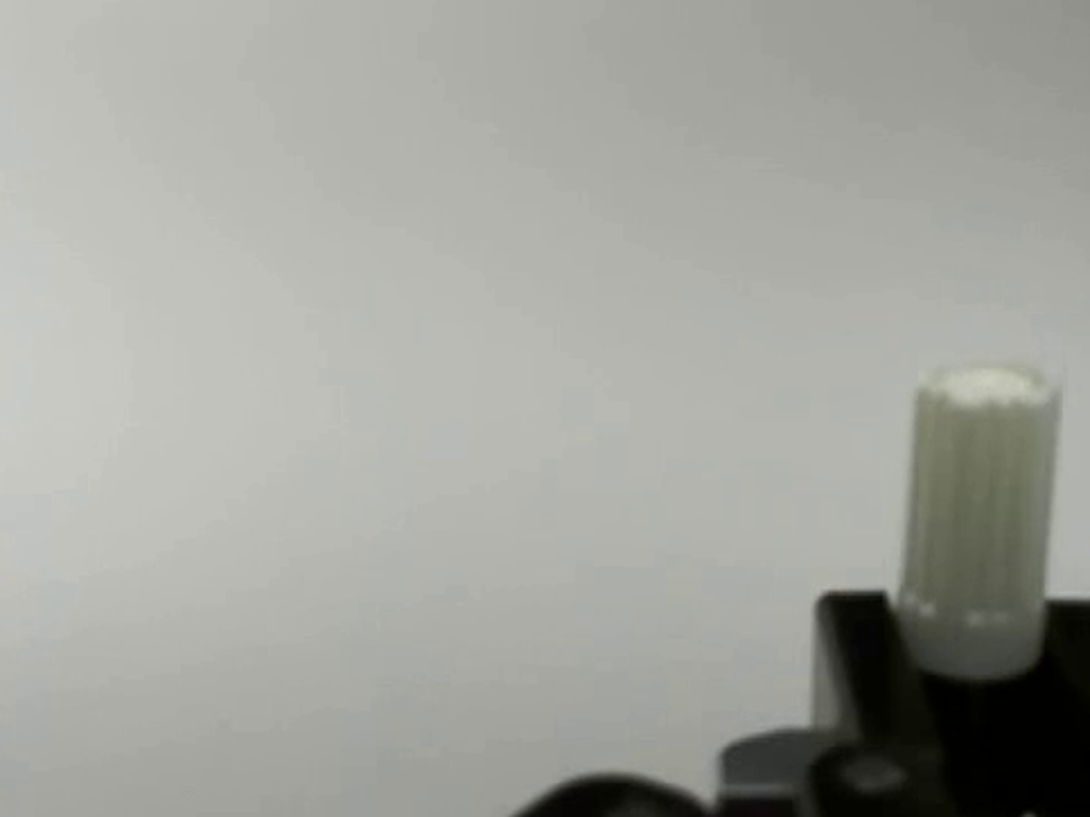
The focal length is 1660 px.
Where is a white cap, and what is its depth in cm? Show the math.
Location: (982, 481)
Edges: (965, 678), (987, 367)
Apparent span = sqrt((987 - 965)^2 + (678 - 367)^2) = 312 px
Real span ≈ 3.2 cm
Depth = focal length * real span / apparent span = 1660 * 3.2 / 312 = 17.0 cm
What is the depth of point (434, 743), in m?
0.371
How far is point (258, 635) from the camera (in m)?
0.359
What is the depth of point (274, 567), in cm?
37.0
